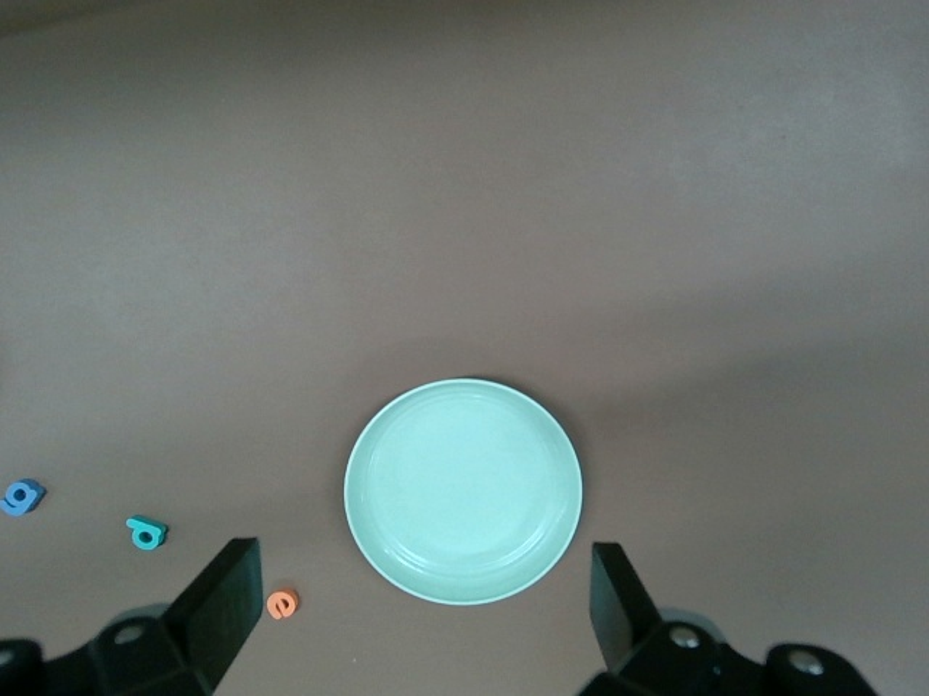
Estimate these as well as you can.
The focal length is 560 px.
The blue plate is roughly 7.7in across.
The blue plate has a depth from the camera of 19.1in.
